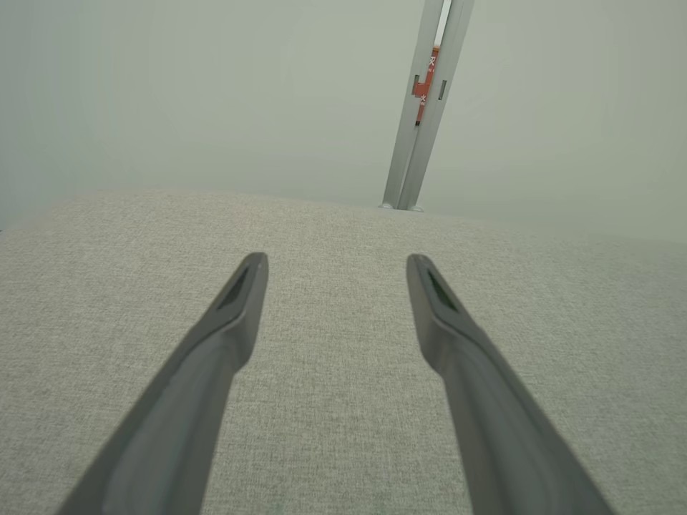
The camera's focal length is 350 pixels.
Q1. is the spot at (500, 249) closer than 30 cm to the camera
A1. No

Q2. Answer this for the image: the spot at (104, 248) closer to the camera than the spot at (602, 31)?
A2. Yes

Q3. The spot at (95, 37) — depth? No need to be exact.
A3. 56 cm

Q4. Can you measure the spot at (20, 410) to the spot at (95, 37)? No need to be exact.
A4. 66 cm

